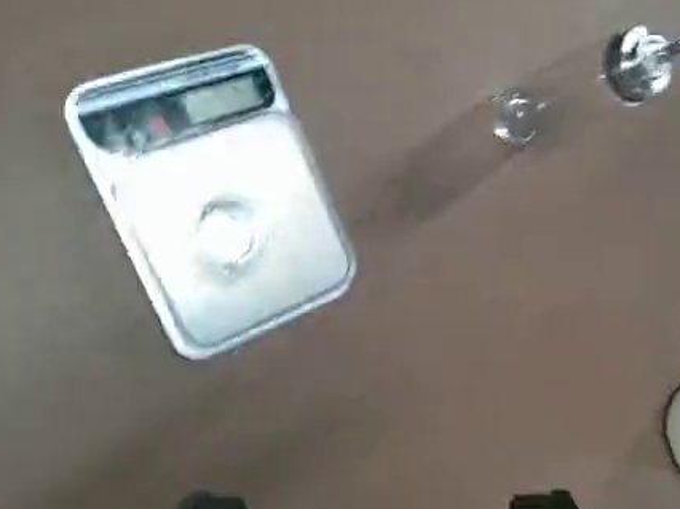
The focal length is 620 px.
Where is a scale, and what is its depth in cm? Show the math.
Pixel: (195, 150)
Edges: (156, 65), (274, 327)
Apparent size = √((274 − 156)² + (327 − 65)²) = 287 px
True size ≈ 20.5 cm
Depth = focal length × true size ÷ apparent size = 620 × 20.5 ÷ 287 = 44.3 cm
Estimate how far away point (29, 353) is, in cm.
41.8
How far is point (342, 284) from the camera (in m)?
0.487
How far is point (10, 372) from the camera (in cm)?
41.3
